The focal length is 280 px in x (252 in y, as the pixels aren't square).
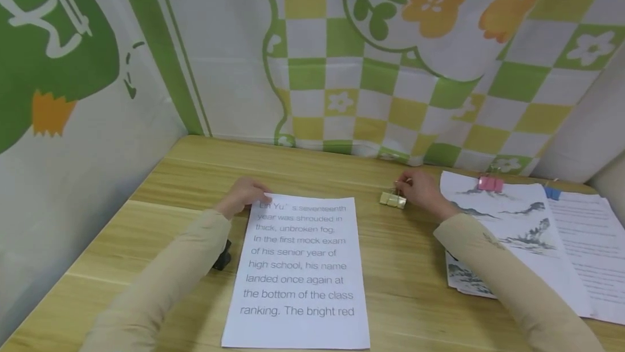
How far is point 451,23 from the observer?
42.5 centimetres

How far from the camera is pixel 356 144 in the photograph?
684 mm

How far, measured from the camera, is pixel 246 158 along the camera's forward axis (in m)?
0.681

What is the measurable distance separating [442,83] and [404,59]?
0.083 metres

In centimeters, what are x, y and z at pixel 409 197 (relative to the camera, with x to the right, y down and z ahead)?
(18.1, 4.4, 52.0)

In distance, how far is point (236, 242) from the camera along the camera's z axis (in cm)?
50.3

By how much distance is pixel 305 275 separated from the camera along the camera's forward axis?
0.467 m

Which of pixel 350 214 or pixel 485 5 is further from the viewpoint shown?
pixel 350 214

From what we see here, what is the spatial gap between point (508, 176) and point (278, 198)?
528 mm

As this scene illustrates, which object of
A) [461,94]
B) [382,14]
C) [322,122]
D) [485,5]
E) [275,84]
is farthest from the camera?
[322,122]

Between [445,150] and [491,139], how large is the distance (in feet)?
0.336

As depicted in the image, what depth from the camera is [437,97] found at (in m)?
0.528

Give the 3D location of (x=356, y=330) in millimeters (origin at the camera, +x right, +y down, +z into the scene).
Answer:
(65, 252, 405)

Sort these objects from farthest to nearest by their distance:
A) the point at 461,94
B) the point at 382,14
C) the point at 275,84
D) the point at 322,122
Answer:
the point at 322,122 > the point at 275,84 > the point at 461,94 > the point at 382,14

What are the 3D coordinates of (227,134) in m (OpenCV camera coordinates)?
(-0.217, -0.117, 0.718)

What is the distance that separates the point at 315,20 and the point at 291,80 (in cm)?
13.0

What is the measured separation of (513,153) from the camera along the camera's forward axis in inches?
23.83

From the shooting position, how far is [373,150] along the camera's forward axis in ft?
2.223

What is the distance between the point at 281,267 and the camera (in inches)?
18.85

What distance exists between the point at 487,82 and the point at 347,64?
0.268 metres

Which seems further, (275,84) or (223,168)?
(223,168)

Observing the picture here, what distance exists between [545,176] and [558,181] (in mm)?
29
